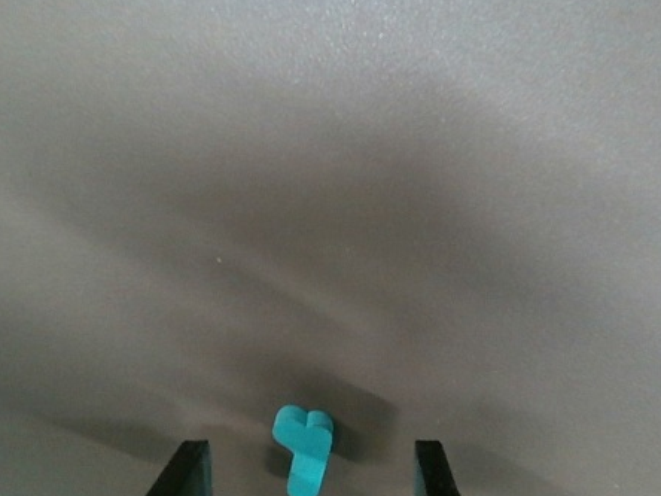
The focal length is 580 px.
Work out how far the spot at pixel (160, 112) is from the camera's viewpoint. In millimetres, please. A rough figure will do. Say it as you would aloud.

one hundred forty millimetres

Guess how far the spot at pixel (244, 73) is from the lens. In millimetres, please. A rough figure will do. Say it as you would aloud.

one hundred thirty-seven millimetres

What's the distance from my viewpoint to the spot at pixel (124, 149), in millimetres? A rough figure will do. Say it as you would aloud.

one hundred forty-three millimetres

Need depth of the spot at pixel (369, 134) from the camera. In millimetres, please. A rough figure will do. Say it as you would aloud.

one hundred forty millimetres

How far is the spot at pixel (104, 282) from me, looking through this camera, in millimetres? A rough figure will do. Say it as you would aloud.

one hundred fifty-three millimetres

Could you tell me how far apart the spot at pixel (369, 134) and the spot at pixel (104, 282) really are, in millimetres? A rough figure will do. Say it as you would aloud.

seventy-nine millimetres

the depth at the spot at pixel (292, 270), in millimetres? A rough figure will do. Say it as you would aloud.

one hundred fifty millimetres

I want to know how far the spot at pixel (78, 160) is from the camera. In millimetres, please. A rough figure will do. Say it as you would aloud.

one hundred forty-four millimetres

